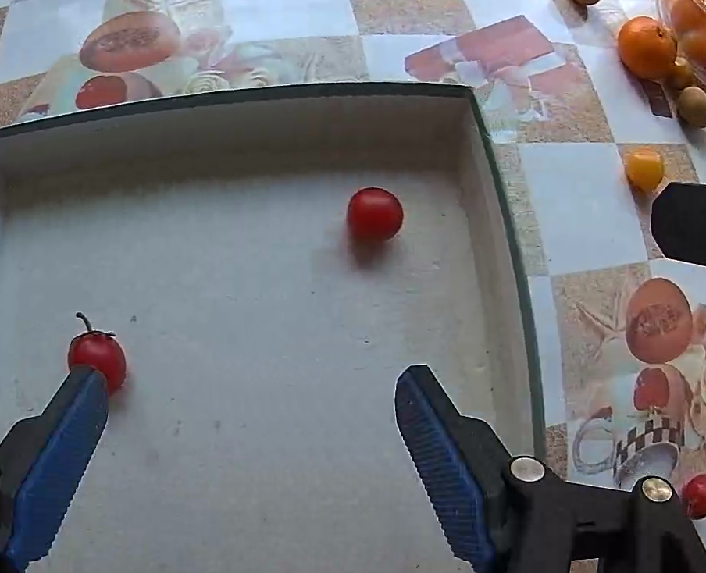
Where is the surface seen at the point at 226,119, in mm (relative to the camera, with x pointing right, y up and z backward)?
(-48, 65, -175)

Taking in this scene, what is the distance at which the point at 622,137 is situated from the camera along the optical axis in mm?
227

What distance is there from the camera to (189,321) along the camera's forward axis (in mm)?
175

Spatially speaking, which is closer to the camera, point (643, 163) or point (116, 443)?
point (116, 443)

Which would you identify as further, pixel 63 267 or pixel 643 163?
pixel 643 163

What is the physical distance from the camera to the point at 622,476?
0.627ft

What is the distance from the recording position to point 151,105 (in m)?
0.160

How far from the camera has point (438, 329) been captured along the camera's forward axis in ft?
0.620

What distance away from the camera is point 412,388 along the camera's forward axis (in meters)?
0.111

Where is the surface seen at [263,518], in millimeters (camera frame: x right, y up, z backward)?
(-29, -87, -163)

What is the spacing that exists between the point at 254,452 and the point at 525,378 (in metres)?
0.100

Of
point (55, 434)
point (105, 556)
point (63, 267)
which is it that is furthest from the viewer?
point (63, 267)

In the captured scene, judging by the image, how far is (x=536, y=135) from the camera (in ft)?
0.713

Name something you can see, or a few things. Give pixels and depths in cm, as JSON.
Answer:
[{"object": "round red tomato", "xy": [373, 213], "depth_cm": 17.6}, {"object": "stem", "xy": [87, 324], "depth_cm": 16.8}]

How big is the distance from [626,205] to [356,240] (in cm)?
14.6

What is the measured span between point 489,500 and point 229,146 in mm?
166

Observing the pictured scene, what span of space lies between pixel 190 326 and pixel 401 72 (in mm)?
150

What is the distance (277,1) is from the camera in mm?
214
